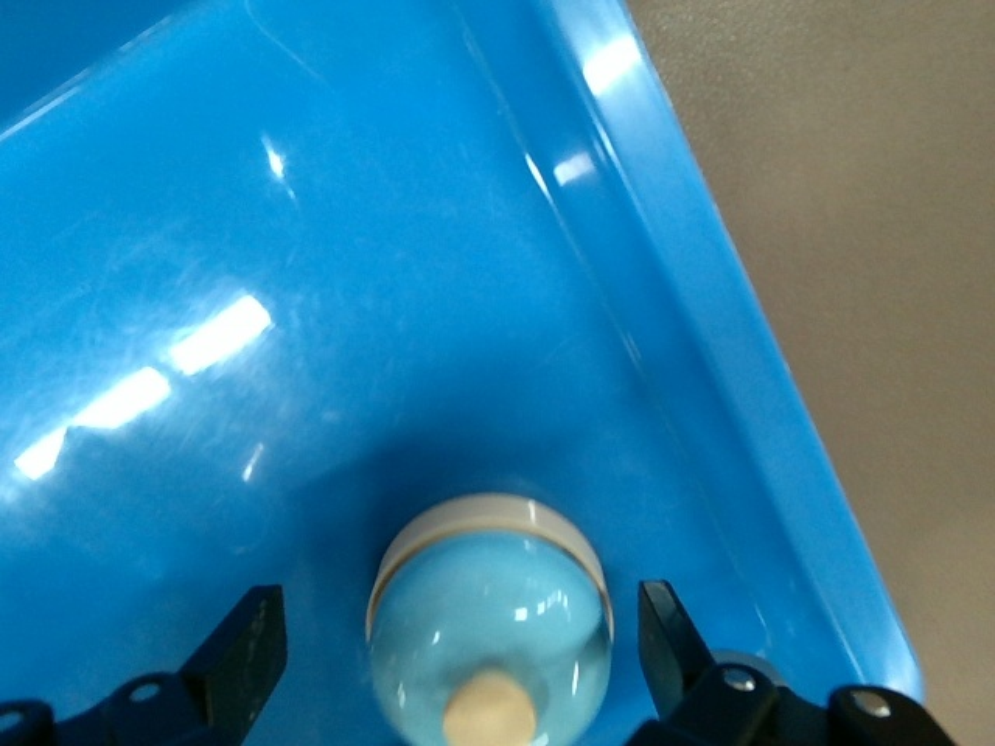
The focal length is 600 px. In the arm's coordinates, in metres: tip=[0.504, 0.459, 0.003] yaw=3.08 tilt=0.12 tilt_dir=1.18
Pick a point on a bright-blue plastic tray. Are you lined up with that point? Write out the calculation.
Bright-blue plastic tray: pixel (437, 209)
Where the gripper would land: (461, 594)
Offset right in the image: about -0.003 m
Offset up in the image: about 0.102 m
Image right, in the arm's axes = (cos(yaw), sin(yaw)) = (cos(3.08), sin(3.08)) = (-0.998, 0.062)
Image up, in the arm's axes = (-sin(yaw), cos(yaw)) = (-0.062, -0.998)
Move = offset right * image right + offset up * image up = -0.003 * (-0.998, 0.062) + 0.102 * (-0.062, -0.998) = (-0.003, -0.102) m
Goal = tip + move = (0.504, 0.459) + (-0.003, -0.102) = (0.501, 0.357) m
Length of the move = sqrt((-0.003)^2 + (-0.102)^2) = 0.102 m
Lined up (within 0.02 m)? 0.102 >= 0.02, so no
